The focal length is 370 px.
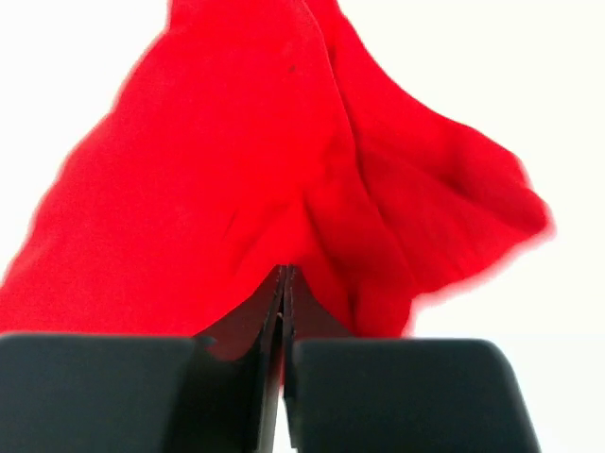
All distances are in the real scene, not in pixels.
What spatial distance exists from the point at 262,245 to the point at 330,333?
4.29 inches

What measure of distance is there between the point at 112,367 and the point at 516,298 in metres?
0.198

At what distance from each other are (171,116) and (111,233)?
69 mm

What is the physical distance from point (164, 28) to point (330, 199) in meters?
0.117

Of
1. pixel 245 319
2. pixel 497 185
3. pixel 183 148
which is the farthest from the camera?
pixel 183 148

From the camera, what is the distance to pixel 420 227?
0.169 meters

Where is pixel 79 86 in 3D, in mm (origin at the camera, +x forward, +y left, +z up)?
(200, 122, 80)

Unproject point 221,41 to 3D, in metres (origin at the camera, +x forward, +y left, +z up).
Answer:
(0.172, 0.038, 0.089)

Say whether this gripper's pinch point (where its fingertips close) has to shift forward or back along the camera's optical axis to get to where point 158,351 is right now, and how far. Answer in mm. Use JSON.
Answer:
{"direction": "back", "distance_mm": 117}

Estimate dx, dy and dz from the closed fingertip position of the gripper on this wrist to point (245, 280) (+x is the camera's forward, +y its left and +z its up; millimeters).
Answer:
(38, 23, -8)

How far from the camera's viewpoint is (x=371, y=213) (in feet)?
0.558

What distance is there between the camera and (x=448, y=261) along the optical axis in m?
0.170

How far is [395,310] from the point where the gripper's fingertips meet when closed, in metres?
0.059

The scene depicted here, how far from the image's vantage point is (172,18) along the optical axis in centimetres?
17.5

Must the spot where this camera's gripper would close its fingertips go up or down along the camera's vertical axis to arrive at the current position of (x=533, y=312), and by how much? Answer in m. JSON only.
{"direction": "down", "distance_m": 0.024}

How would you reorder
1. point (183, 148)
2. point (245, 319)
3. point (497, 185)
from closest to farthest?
point (245, 319), point (497, 185), point (183, 148)

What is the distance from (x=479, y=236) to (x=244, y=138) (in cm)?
11.9

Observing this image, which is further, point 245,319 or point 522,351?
point 522,351

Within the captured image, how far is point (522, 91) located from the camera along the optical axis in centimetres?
16.1

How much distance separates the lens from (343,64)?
0.166 m

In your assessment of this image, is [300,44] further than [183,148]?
No

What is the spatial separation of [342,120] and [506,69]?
2.93 inches

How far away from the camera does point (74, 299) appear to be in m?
0.196

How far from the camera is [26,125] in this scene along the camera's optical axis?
21.2cm

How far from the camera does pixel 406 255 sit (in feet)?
0.564

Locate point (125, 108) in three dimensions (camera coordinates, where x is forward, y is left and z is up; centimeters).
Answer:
(18.7, 9.1, 6.3)
